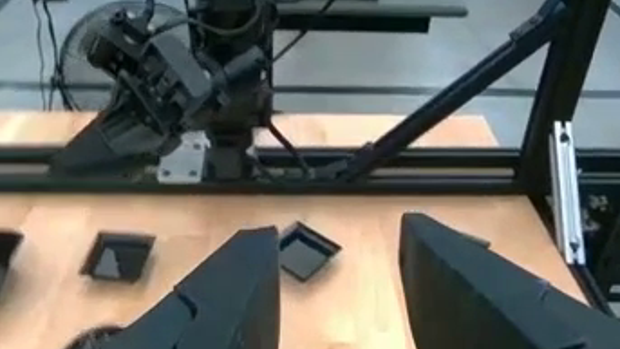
(1) What's the distance from my viewpoint to the spot at pixel 452,194, in millimeters? Return JSON.
Solution: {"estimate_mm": 705}
(2) what is distance between the spot at pixel 584,340 and the spot at pixel 544,120
[millimeters] Return JSON.
Solution: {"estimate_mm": 640}
(3) The spot at pixel 335,181 or the spot at pixel 308,286: which one is farther away from the camera? Return JSON.
Solution: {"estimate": "spot at pixel 335,181"}
